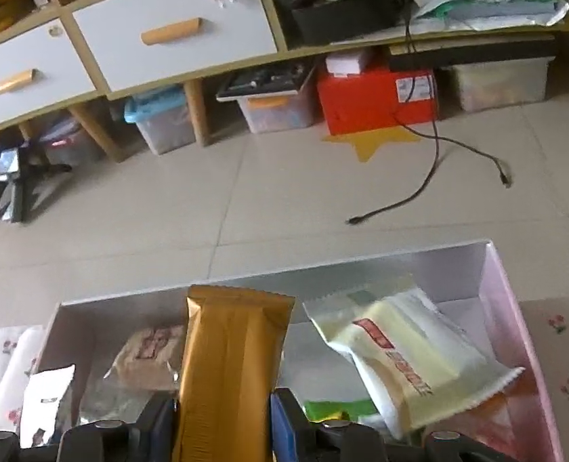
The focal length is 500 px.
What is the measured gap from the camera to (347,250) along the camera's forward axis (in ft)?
2.541

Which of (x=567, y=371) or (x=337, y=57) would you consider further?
(x=337, y=57)

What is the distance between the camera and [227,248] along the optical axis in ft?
2.770

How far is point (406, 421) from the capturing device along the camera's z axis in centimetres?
17.7

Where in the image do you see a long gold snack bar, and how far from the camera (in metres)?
(230, 396), 0.123 metres

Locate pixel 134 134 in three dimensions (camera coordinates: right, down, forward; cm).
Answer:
(-35.5, -23.7, 116.6)

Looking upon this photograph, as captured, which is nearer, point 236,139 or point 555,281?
point 555,281

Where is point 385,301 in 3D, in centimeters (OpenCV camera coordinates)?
(4.9, 3.3, 23.9)

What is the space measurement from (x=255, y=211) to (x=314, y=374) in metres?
0.649

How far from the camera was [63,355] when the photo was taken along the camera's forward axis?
26.5cm

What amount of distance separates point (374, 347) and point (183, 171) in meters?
0.895

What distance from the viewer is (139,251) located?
902 mm

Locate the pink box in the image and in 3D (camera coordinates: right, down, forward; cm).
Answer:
(521, 328), at (10.6, 4.1, 20.4)

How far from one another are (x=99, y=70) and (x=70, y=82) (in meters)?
0.080

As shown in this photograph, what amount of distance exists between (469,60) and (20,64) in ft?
2.932

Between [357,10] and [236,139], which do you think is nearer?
[357,10]

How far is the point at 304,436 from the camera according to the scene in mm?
92

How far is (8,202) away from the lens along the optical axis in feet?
3.695

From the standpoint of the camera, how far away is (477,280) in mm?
259
